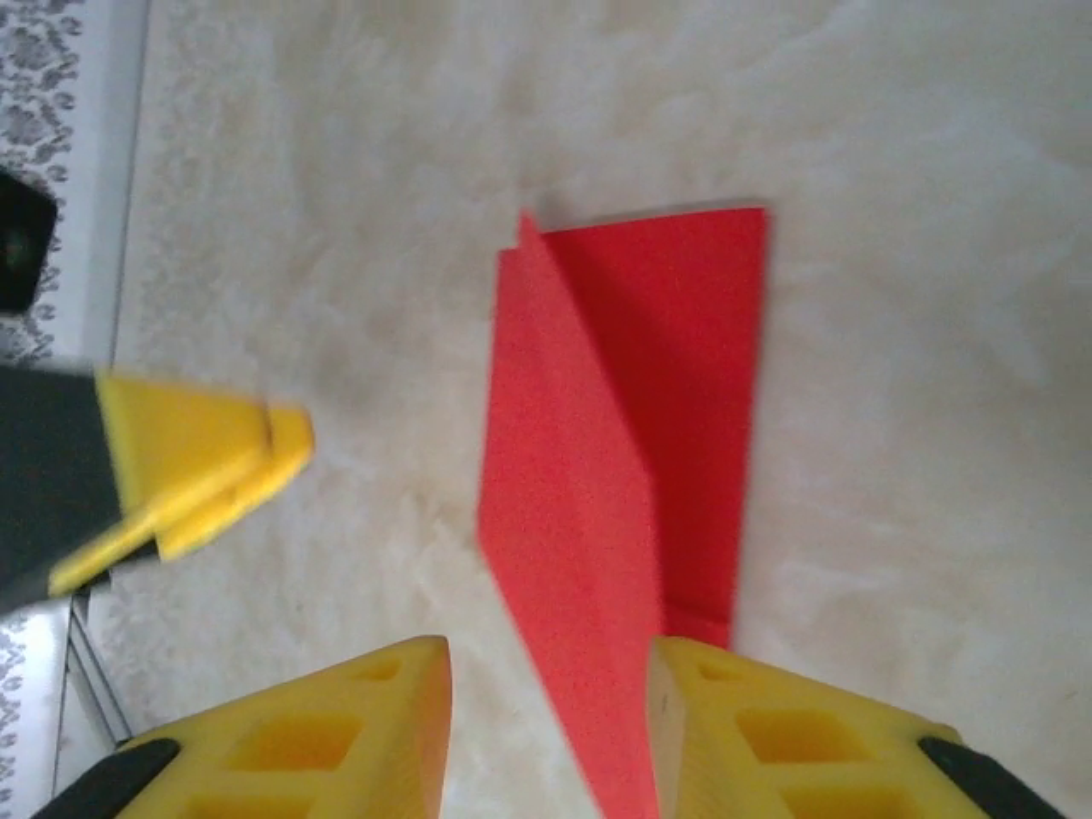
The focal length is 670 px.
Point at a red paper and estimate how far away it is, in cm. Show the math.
Location: (627, 340)
Edges: (590, 782), (635, 222)
Apparent span = sqrt((635 - 590)^2 + (782 - 222)^2) = 562 px
Physical span: about 15.8 cm
Depth = focal length * physical span / apparent span = 670 * 15.8 / 562 = 18.8 cm
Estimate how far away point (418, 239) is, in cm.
25.9
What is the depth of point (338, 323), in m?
0.301
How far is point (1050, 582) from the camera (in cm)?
11.9
